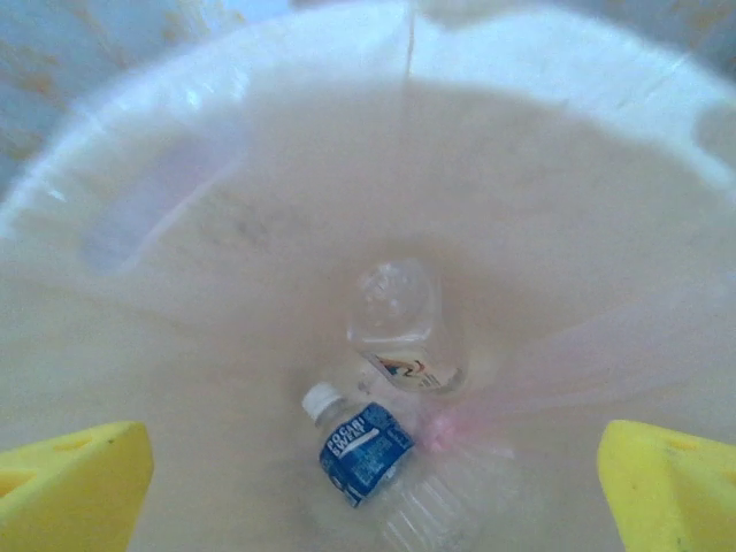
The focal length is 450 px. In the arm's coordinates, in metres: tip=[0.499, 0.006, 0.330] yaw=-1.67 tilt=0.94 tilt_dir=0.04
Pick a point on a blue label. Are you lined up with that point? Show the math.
Blue label: at (362, 449)
Going straight down, the gripper lands at: (444, 483)
Error right in the picture ≈ -0.057 m
Error up in the picture ≈ 0.023 m
Picture right, in the arm's axes = (cos(yaw), sin(yaw)) = (cos(-1.67), sin(-1.67)) = (-0.099, -0.995)
Picture up, in the arm's axes = (-sin(yaw), cos(yaw)) = (0.995, -0.099)
Move = error right × picture right + error up × picture up = -0.057 × (-0.099, -0.995) + 0.023 × (0.995, -0.099) = (0.029, 0.054) m
New position = tip + move = (0.499, 0.006) + (0.029, 0.054) = (0.528, 0.060) m
Distance to move = √(0.029² + 0.054²) = 0.061 m
Lined up (within 0.02 m)? 0.061 ≥ 0.02, so no
